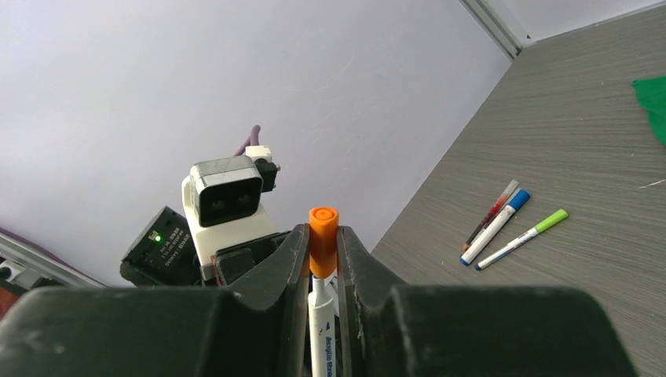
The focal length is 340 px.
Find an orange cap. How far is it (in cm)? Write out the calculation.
Position in the image: (322, 215)
Opposite edges: (323, 207), (323, 277)
Apparent span = 277 - 207 = 70 px
Real span ~ 3.1 cm
Distance = focal length * real span / apparent span = 340 * 3.1 / 70 = 15.1 cm
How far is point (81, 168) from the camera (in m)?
0.665
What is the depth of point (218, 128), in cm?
71.4
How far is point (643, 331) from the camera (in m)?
0.308
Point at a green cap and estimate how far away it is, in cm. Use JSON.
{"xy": [561, 215], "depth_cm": 43.5}
